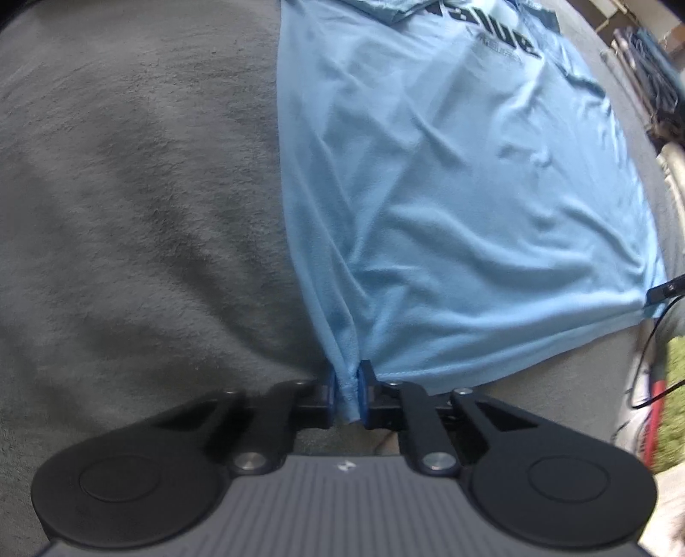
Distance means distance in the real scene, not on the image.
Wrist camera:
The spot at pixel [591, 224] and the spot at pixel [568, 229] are 1.8 inches apart.
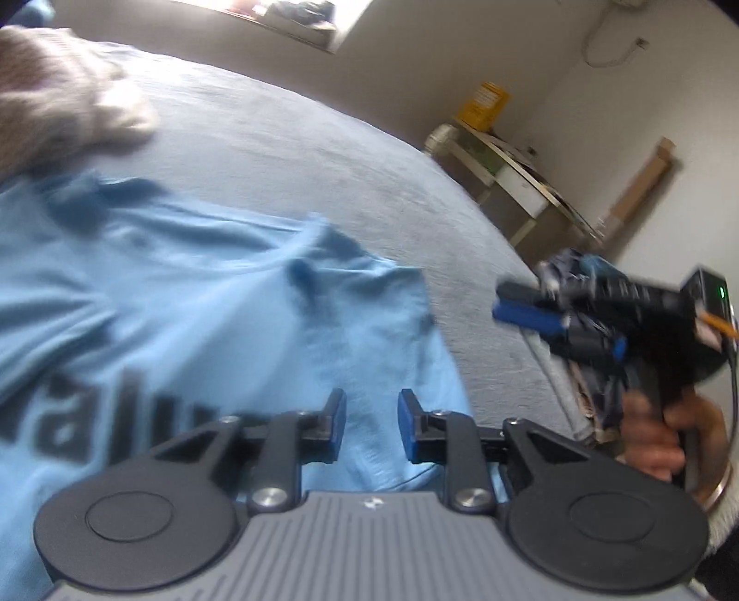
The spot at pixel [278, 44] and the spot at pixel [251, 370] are 59.6 inches apart.
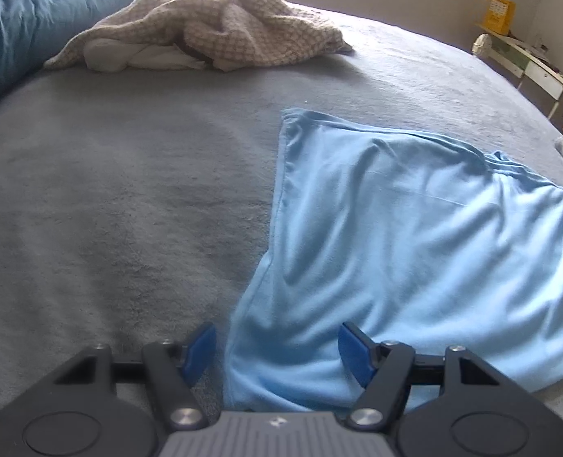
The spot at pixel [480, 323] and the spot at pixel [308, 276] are 5.0 inches apart.
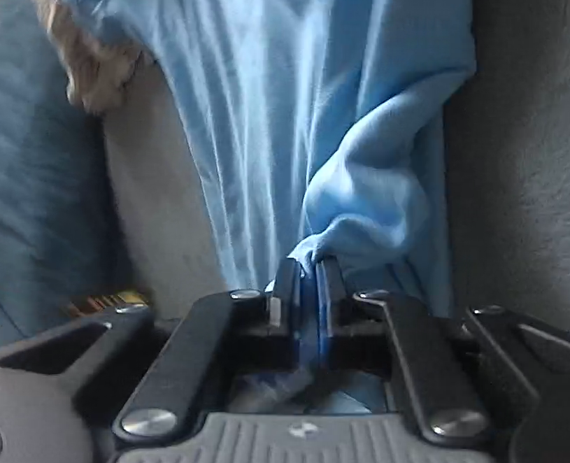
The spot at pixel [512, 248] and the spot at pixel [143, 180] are 21.3 inches apart.
